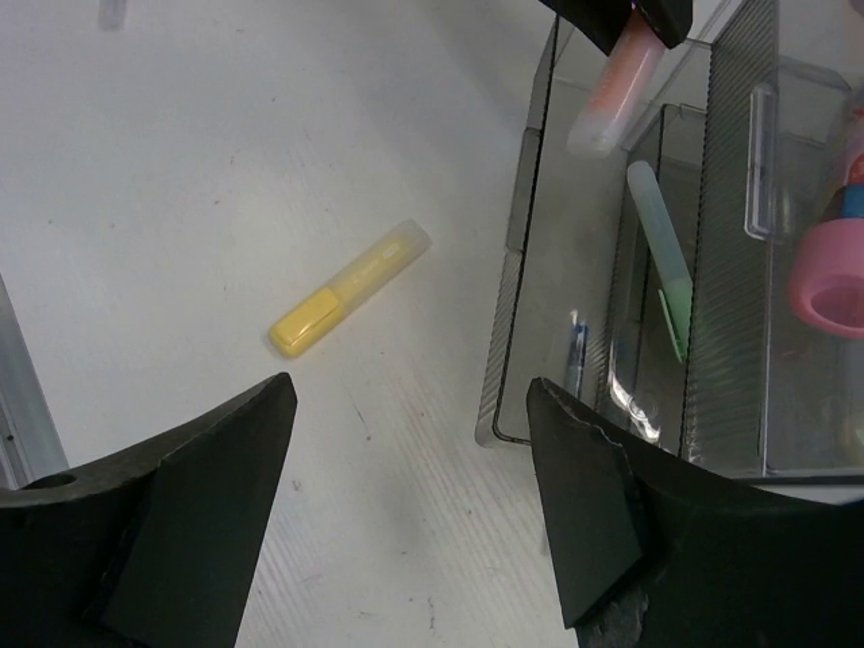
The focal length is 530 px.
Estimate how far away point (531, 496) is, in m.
0.311
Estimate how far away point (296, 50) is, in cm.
38.7
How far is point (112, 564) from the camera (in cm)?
6.7
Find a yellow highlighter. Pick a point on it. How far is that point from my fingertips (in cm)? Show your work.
Where the fingertips would meet: pixel (409, 391), depth ≈ 14.9 cm
Yellow highlighter: pixel (407, 242), depth ≈ 34.2 cm
Ahead = object depth − fingertip depth = 34.2 − 14.9 = 19.3 cm
Right of the fingertips ≈ -1.0 cm
Down from the fingertips ≈ -7.5 cm
Straight-line distance = √(ahead² + right² + down²) = √(19.3² + (-1.0)² + (-7.5)²) = 20.7 cm
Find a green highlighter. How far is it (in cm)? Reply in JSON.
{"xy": [677, 293], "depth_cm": 26.9}
